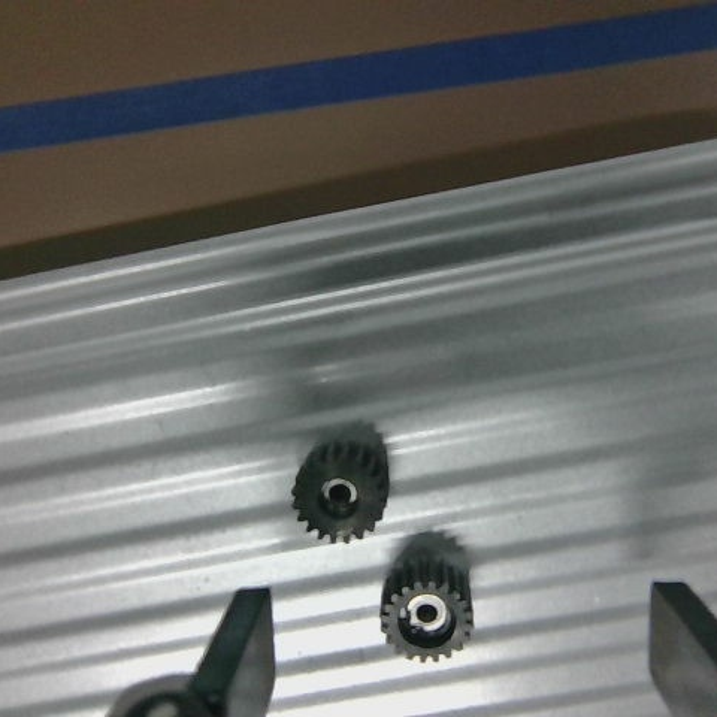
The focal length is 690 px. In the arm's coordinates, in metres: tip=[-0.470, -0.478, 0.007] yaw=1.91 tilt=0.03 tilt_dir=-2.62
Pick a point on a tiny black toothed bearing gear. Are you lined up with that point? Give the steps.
Tiny black toothed bearing gear: at (341, 486)
Where the gripper would land: (457, 608)
Error right in the image ~ -0.026 m
Error up in the image ~ 0.029 m
Image right, in the arm's axes = (cos(yaw), sin(yaw)) = (cos(1.91), sin(1.91)) = (-0.333, 0.943)
Image up, in the arm's axes = (-sin(yaw), cos(yaw)) = (-0.943, -0.333)
Move = error right * image right + error up * image up = -0.026 * (-0.333, 0.943) + 0.029 * (-0.943, -0.333) = (-0.019, -0.034) m
Target = tip + move = (-0.470, -0.478) + (-0.019, -0.034) = (-0.489, -0.512) m
Length of the move = sqrt((-0.019)**2 + (-0.034)**2) = 0.039 m
Lined up (within 0.02 m)? 0.039 >= 0.02, so no
